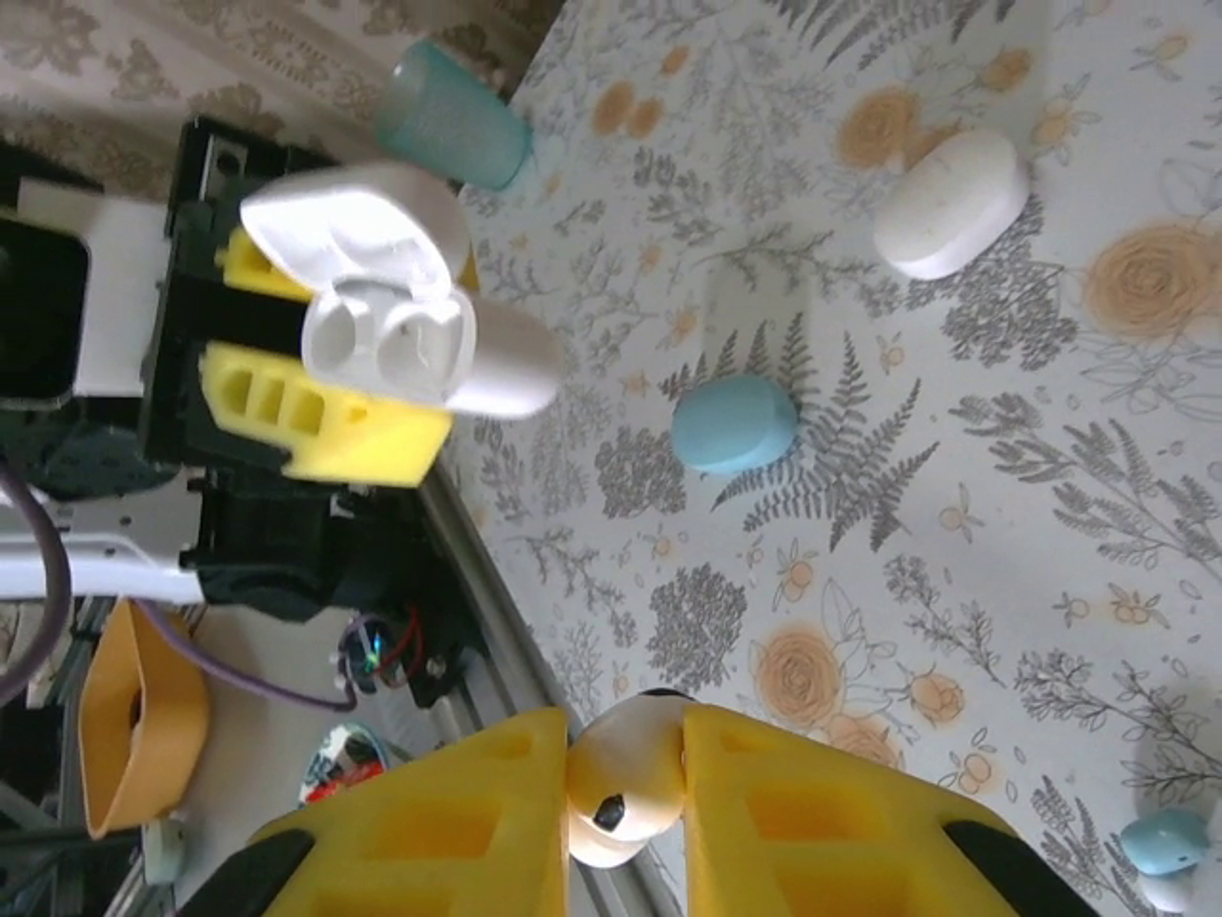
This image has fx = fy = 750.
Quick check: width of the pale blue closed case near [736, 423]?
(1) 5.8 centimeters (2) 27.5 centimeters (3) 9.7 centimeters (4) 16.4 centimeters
1
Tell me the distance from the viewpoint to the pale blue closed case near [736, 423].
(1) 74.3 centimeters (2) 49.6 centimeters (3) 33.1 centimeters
3
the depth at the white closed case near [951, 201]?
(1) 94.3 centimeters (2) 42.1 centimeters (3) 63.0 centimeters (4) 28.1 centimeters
4
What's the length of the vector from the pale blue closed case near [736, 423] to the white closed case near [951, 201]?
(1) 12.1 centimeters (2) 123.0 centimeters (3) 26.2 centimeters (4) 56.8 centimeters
1
